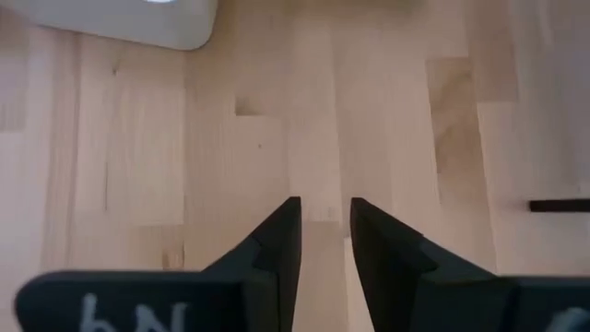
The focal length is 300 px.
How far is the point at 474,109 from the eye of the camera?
11.45 inches

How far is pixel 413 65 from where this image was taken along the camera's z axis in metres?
0.293

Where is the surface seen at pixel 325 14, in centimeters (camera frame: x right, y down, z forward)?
(3.1, -15.0, 29.4)

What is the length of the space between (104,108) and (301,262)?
22.2 centimetres

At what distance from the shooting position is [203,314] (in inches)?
1.43

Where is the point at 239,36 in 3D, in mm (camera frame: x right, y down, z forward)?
(-52, -124, 284)

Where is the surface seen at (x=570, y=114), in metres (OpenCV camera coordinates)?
(0.275, -0.052, 0.295)

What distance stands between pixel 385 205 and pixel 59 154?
0.291 m

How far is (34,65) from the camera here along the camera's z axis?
26.7cm

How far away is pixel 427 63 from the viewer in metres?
0.294

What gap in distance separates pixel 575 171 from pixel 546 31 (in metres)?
0.146

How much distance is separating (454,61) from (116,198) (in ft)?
1.122

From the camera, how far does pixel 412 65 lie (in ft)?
0.961

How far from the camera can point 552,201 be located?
0.868 feet

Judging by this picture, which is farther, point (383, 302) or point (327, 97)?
point (327, 97)

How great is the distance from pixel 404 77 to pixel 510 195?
15.0cm

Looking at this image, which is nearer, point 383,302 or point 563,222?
point 383,302

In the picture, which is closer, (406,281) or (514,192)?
(406,281)

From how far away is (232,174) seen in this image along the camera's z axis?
0.266m

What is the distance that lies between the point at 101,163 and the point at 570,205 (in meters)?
0.402

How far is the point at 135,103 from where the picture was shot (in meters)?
0.268
